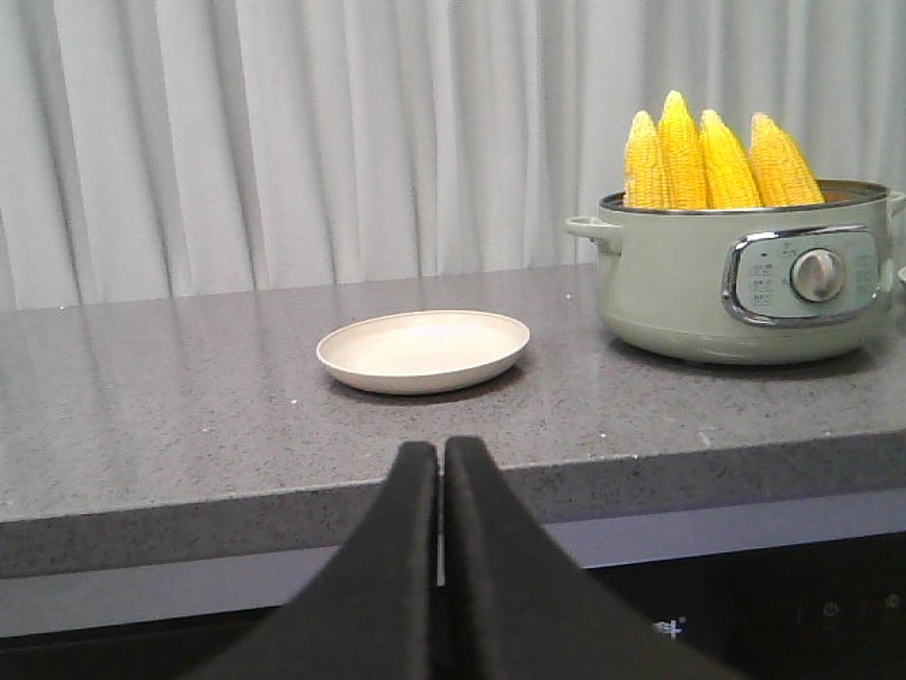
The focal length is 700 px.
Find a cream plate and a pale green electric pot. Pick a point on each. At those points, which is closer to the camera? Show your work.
Cream plate: pixel (439, 350), depth ≈ 67.0 cm
Pale green electric pot: pixel (753, 284), depth ≈ 52.8 cm
Compare the depths: 52.8 < 67.0
Closer to the camera: pale green electric pot
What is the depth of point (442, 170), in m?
1.021
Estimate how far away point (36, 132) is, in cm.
98.4
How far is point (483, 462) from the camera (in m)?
0.108
